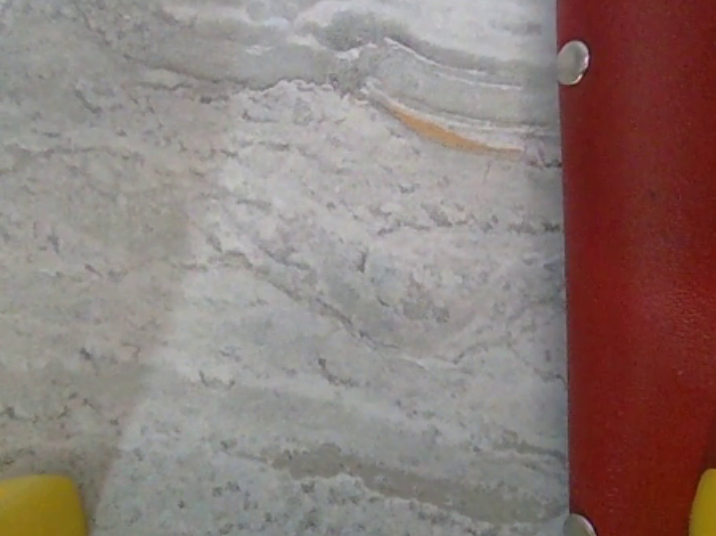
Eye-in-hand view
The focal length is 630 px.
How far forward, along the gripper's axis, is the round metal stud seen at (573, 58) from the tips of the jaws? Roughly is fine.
3 centimeters or so.

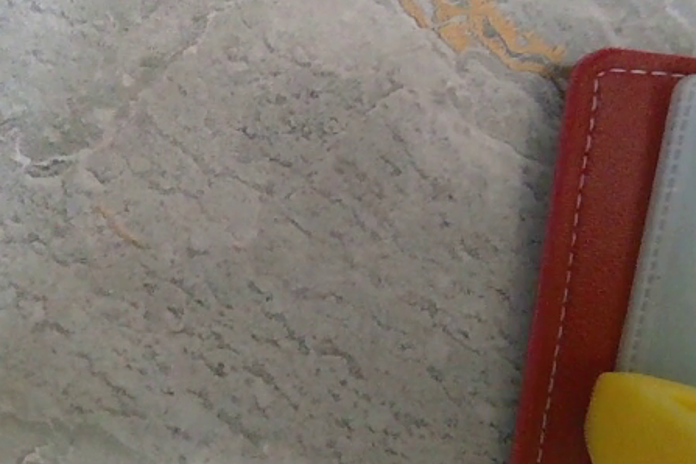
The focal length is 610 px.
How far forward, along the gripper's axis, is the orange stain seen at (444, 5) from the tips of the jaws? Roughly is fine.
3 centimeters or so.

